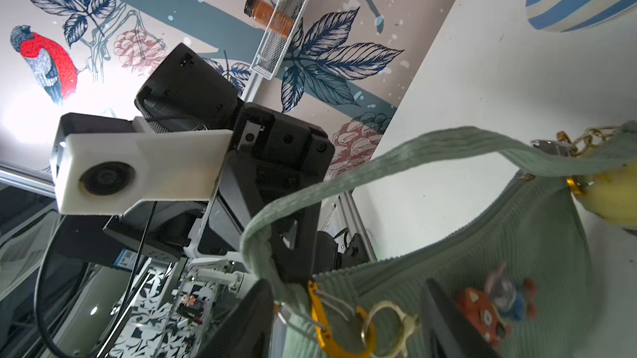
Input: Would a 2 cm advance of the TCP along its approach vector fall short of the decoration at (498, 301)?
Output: Yes.
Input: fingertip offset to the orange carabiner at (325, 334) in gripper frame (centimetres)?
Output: Left: 0.9 cm / down: 2.4 cm / forward: 0.0 cm.
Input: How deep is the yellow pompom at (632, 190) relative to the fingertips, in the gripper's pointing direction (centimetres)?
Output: Approximately 8.2 cm.
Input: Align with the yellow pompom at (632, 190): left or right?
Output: Right.
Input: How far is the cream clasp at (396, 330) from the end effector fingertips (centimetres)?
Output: Approximately 4.8 cm.
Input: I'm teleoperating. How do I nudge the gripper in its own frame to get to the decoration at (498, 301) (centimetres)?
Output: Right: 9.3 cm / down: 6.6 cm / forward: 4.3 cm.
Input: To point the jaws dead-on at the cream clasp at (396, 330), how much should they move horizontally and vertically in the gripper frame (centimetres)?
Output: Right: 2.3 cm / down: 4.1 cm.
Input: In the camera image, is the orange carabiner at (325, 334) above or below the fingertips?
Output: Below.
